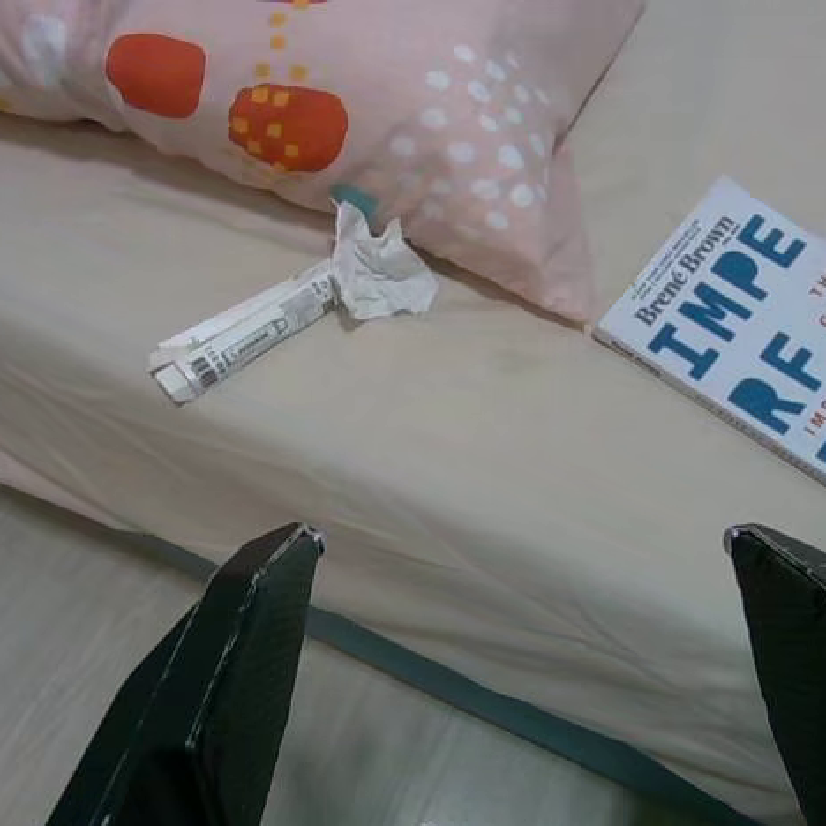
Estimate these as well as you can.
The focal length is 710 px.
Give me the range from the camera to the white tube at column 293, row 304. In cm, please. Format: JSON -> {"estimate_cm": 45.6}
The paper at column 383, row 281 to the white tube at column 293, row 304, how far, in cm? Format: JSON -> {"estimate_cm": 6.1}
Would you mind estimating how wide the white tube at column 293, row 304 is, in cm? Format: JSON -> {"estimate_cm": 3.4}
What is the real-world size of the white tube at column 293, row 304 at its longest, in cm? Format: JSON -> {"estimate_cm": 12.5}
If I'm looking through this camera, how far away is the paper at column 383, row 281, in cm? Format: JSON -> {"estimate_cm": 47.4}
